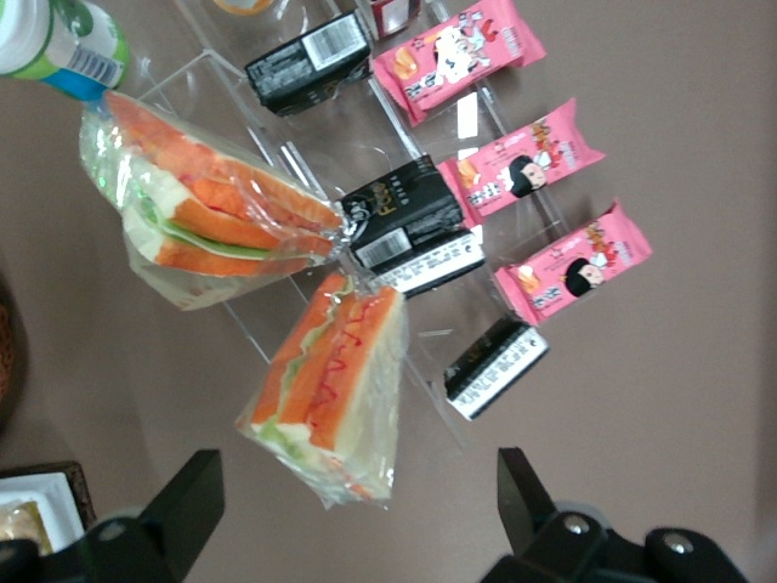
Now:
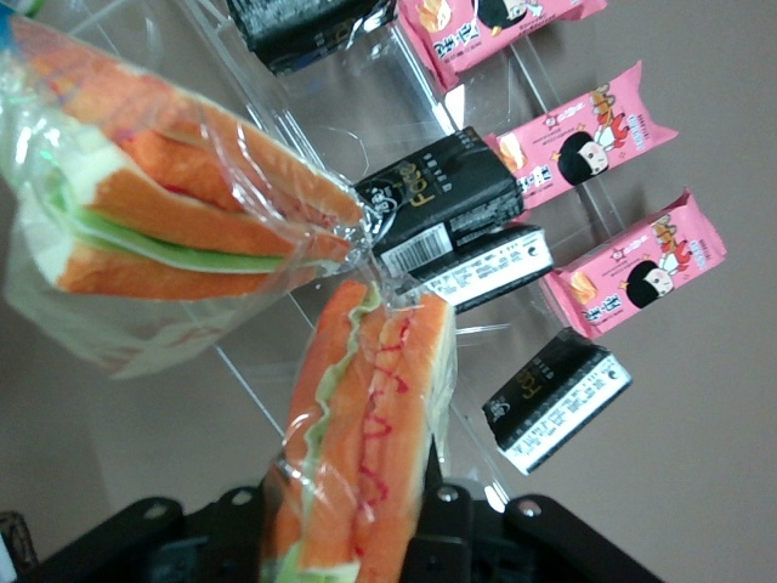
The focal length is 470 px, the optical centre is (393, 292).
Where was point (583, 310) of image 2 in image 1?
[529, 298]
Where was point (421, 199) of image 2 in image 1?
[386, 210]
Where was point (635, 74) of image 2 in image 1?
[568, 109]
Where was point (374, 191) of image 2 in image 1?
[353, 204]
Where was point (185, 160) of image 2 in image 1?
[221, 192]
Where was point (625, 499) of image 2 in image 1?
[582, 465]
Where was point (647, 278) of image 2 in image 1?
[581, 272]
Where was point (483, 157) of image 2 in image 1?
[432, 179]
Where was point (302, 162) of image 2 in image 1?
[293, 188]
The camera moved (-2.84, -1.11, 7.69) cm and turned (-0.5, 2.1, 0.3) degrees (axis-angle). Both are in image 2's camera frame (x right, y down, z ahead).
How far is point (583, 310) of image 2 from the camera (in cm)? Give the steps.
Same point in image 1: (529, 298)
Lens distortion: small
Corrected for the turn = (529, 298) rotated by (0.5, -2.1, -0.3) degrees = (511, 293)
Disparity in x = 511 - 583 = -72 px
Pixels from centre = 511 - 393 = 118 px
Depth = (focal length * move right - pixels from centre * move ahead) / disparity = (470 * (-2.84) - 118 * 7.69) / (-72) = (-1334.8 - 907.42) / (-72) = -2242.22 / (-72) = 31.1 cm
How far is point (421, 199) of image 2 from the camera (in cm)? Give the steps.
Same point in image 1: (386, 210)
Lens distortion: small
Corrected for the turn = (386, 210) rotated by (0.5, -2.1, -0.3) degrees = (368, 206)
Disparity in x = 368 - 421 = -53 px
Pixels from centre = 368 - 393 = -25 px
Depth = (focal length * move right - pixels from centre * move ahead) / disparity = (470 * (-2.84) - (-25) * 7.69) / (-53) = (-1334.8 - (-192.25)) / (-53) = -1142.55 / (-53) = 21.6 cm
